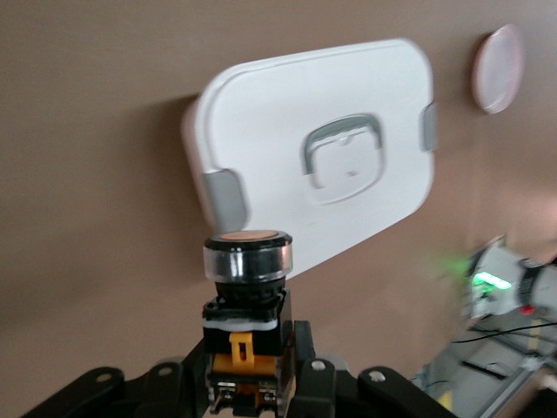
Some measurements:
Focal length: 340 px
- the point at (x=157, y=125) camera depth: 42.5 centimeters
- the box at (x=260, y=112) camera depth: 32.9 centimeters
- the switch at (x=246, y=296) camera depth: 12.4 centimeters
